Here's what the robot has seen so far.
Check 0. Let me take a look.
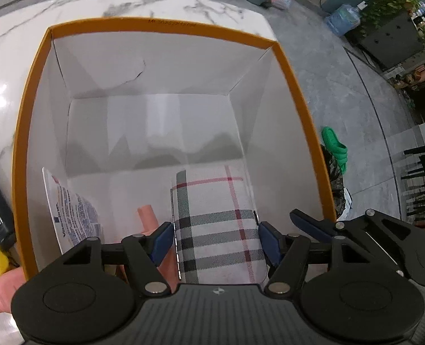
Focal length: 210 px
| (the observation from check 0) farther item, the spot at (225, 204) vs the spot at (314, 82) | The spot at (314, 82). |
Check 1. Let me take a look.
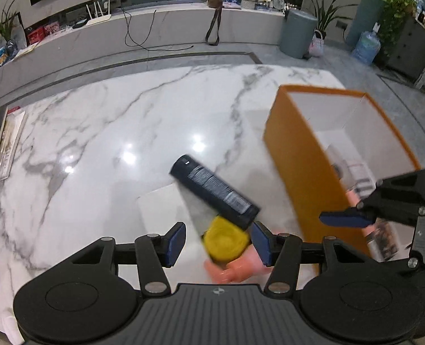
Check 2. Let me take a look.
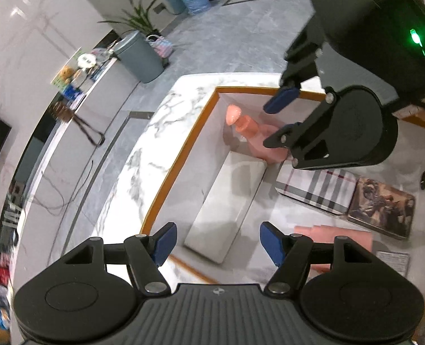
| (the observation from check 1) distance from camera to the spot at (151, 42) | 130 cm. |
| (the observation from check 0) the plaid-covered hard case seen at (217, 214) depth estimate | 14 cm. |
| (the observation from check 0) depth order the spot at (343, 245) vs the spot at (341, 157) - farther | The spot at (341, 157). |
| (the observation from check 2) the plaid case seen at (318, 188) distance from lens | 23 cm. |
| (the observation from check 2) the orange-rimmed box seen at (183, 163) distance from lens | 24 cm. |
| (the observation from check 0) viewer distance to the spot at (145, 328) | 4 cm. |
